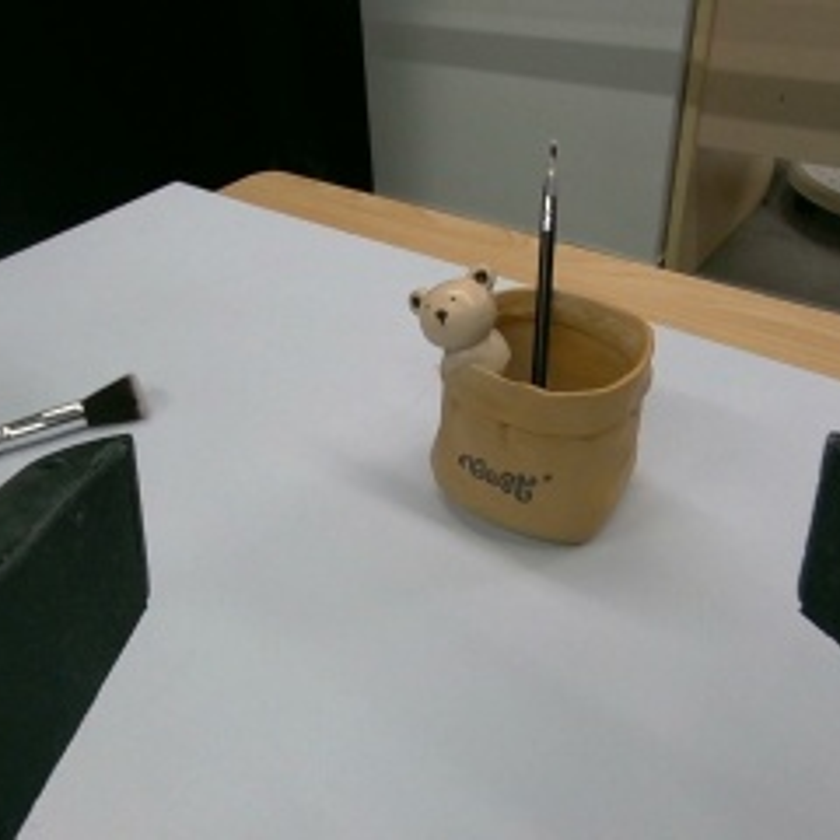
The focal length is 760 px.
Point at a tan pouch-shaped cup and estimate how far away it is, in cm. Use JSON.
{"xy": [537, 446], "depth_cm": 27.2}
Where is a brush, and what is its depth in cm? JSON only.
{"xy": [113, 407], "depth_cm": 38.6}
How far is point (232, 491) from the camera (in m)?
0.34
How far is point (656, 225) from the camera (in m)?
1.52
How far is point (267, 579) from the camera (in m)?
0.30
